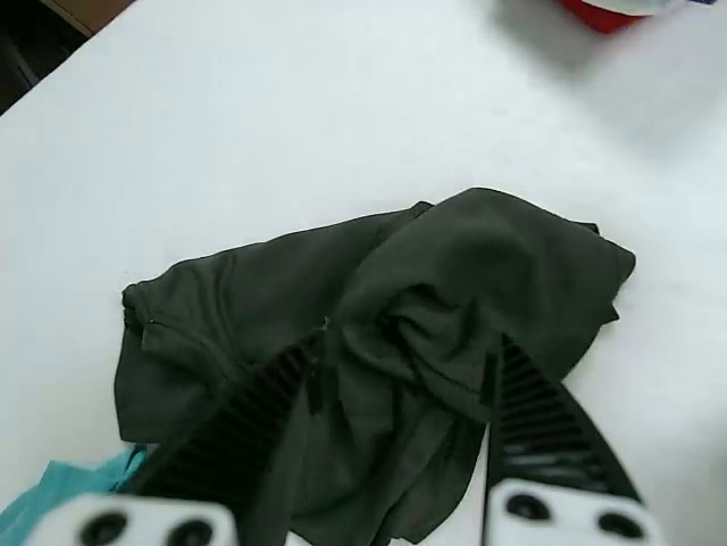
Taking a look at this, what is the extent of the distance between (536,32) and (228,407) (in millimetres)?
326

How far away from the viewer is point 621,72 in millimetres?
317

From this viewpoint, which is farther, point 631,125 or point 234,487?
point 631,125

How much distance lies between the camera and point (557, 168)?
12.47 inches

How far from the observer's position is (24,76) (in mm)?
1411

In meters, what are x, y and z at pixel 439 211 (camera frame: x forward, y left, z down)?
(0.302, -0.045, -0.036)

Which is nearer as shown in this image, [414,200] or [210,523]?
[210,523]

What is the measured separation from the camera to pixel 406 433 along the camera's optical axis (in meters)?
0.310

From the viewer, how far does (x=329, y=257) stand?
13.13 inches

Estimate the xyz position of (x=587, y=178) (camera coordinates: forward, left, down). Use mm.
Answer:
(312, -136, -57)

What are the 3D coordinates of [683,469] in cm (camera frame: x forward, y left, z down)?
(27.8, -17.4, 10.6)

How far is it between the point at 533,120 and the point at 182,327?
10.39 inches

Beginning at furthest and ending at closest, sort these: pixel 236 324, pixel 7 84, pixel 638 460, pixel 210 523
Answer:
pixel 7 84 → pixel 236 324 → pixel 638 460 → pixel 210 523

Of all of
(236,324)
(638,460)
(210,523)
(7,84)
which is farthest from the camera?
(7,84)

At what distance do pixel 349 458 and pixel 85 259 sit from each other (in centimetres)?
23.8

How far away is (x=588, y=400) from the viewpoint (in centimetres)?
29.3

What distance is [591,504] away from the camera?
0.248 ft

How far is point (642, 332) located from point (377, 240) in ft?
0.531

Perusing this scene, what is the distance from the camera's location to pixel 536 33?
1.092ft

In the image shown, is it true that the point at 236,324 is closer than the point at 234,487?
No

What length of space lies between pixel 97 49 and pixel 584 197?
38.0 cm

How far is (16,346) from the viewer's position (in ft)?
1.234

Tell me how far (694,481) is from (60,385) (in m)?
0.403
